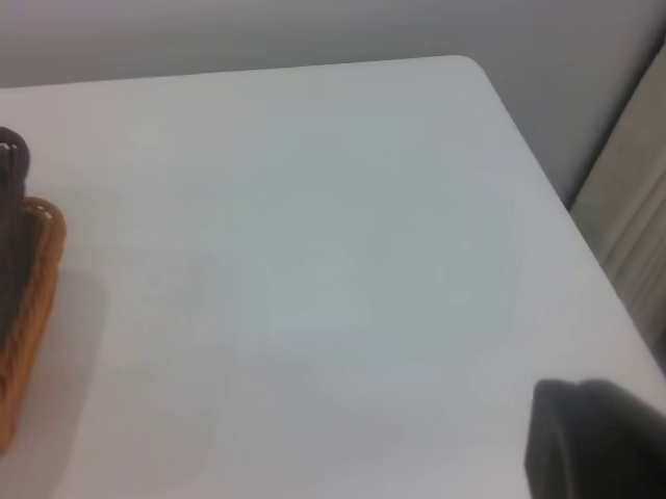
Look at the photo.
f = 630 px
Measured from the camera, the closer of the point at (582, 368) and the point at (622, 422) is the point at (622, 422).
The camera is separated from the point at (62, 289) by 43 cm.
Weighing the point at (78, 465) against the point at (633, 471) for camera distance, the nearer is the point at (633, 471).
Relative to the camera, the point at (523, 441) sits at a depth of 36 cm.
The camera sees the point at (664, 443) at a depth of 10 cm.
